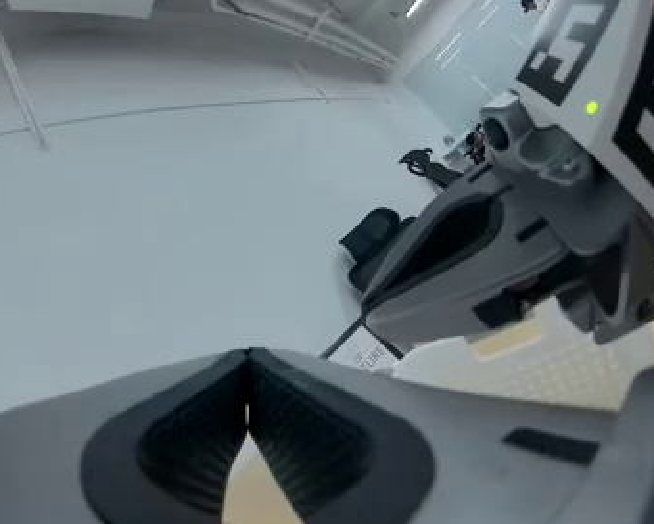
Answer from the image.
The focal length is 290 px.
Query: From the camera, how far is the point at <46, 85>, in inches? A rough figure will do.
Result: 28 inches
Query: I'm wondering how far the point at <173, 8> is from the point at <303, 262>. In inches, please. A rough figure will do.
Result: 94 inches
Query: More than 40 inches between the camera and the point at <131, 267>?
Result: no
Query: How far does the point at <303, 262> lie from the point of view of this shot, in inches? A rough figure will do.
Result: 51 inches
